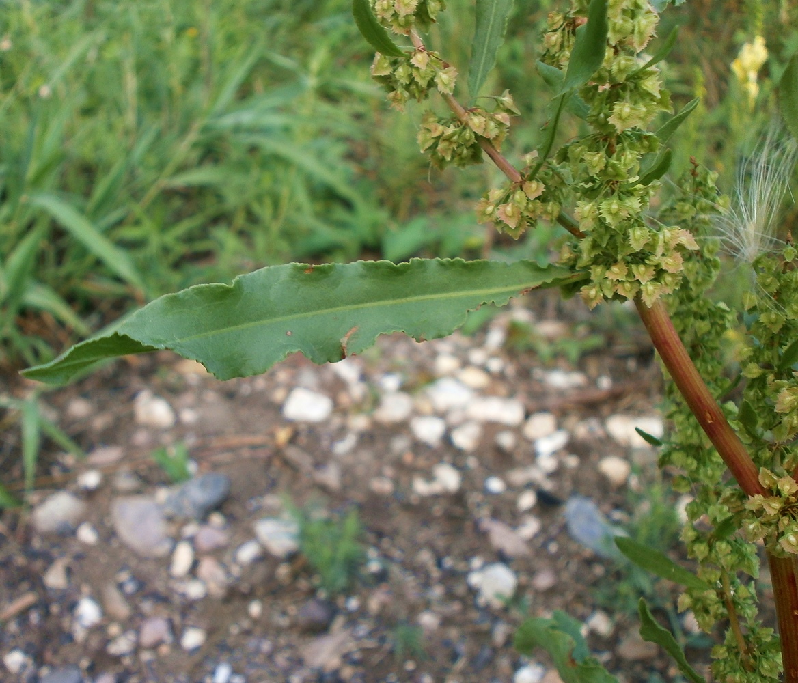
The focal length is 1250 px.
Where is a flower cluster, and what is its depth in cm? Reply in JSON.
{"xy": [465, 132], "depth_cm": 29.3}
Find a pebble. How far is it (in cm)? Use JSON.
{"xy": [198, 496], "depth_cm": 61.4}
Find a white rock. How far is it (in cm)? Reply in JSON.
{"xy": [497, 410], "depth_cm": 67.2}
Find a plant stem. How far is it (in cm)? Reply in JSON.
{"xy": [698, 396], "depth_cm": 29.6}
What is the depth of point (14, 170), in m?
0.667
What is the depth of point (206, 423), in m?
0.671
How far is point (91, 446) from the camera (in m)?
0.645
